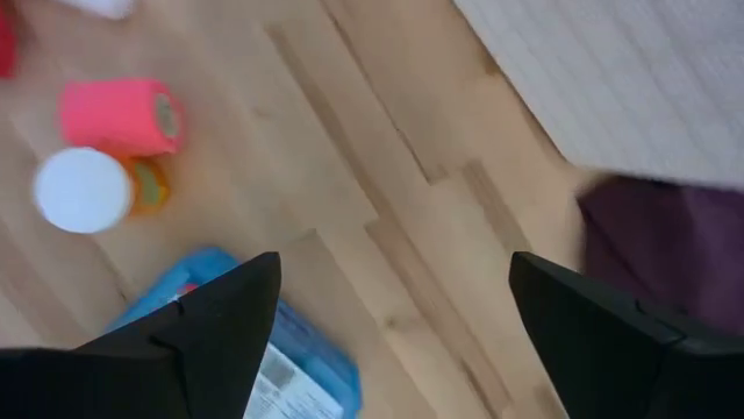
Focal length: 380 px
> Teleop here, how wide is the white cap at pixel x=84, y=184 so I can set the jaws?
It measures about 5.0 centimeters.
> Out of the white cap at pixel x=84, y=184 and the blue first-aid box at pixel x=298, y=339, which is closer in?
The white cap, by the look of it.
